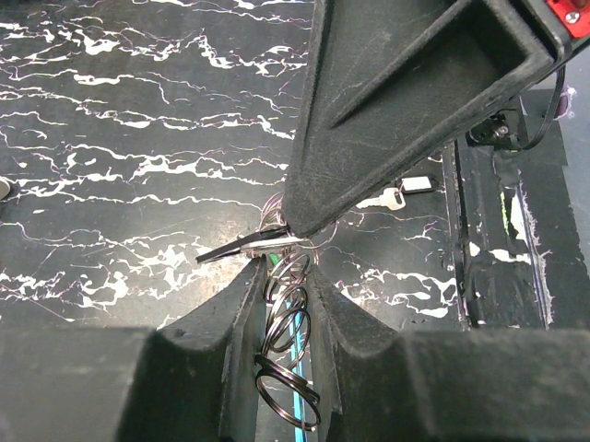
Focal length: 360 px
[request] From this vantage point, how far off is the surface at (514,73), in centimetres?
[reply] 8.2 cm
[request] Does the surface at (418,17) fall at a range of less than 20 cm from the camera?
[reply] yes
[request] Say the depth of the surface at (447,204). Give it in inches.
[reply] 14.9 in
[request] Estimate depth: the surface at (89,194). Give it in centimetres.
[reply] 35.8 cm
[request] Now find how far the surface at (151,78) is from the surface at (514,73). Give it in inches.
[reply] 16.5 in
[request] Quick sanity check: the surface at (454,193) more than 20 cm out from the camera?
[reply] yes
